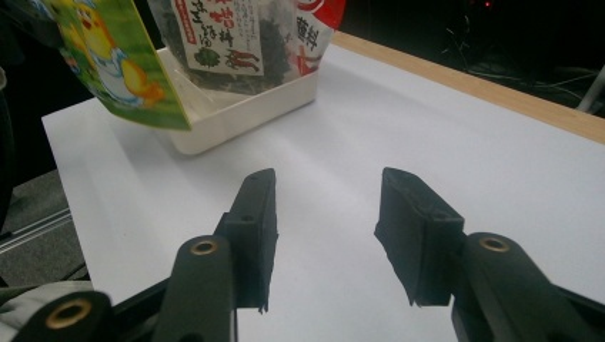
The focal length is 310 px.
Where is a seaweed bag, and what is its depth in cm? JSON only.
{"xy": [227, 39], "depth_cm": 36.0}
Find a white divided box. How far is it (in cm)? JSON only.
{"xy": [226, 114], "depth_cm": 37.4}
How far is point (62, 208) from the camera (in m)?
1.280
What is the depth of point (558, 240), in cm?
26.9
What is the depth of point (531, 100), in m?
0.458
